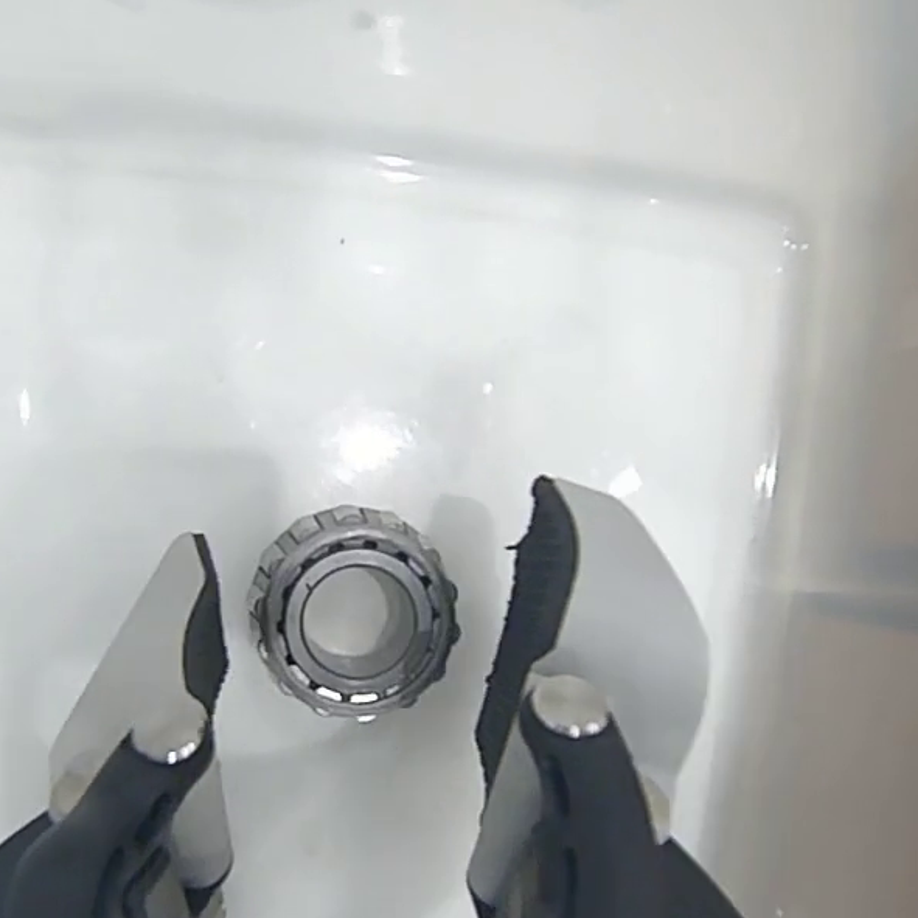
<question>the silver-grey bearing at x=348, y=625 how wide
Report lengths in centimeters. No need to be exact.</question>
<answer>Roughly 4 cm.</answer>
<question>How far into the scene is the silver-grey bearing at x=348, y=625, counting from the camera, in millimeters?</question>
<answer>It's roughly 139 mm from the lens.</answer>
